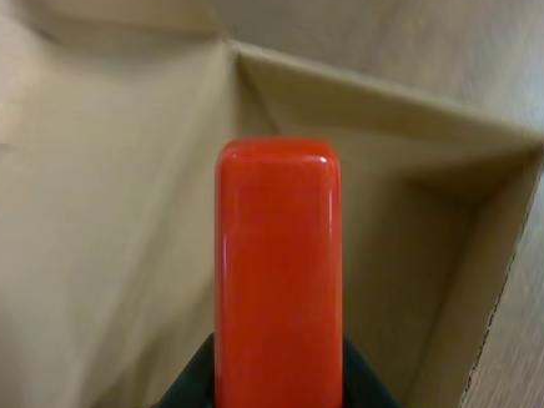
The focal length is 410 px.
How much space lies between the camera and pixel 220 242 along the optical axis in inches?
2.58

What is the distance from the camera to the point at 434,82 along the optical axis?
260mm

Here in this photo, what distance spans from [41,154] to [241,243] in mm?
198

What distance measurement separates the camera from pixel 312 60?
0.931 feet

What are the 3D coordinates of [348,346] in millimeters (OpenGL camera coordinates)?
(16, -30, -83)

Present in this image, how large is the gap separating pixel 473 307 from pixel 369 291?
0.084 meters

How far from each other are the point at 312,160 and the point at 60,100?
0.683 ft

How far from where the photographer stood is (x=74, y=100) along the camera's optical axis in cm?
22.1

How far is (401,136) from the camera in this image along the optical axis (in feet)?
0.637

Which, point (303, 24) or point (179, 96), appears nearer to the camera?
point (179, 96)

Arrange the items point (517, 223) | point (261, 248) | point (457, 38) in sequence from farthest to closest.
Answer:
point (457, 38)
point (517, 223)
point (261, 248)

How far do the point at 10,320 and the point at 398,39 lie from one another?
0.280 meters

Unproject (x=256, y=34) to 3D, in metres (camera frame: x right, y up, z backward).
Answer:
(-0.011, 0.124, -0.298)

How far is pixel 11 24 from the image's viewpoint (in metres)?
0.217

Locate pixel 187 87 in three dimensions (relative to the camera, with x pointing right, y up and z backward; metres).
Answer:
(-0.040, 0.056, -0.197)

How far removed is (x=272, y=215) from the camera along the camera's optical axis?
64 millimetres

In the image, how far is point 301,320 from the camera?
0.064 metres

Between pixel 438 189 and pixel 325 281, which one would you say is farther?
pixel 438 189

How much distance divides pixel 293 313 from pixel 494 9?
0.283m

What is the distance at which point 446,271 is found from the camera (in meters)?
0.234

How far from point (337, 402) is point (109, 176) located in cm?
16.5

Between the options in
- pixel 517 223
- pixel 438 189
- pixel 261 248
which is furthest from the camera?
pixel 438 189
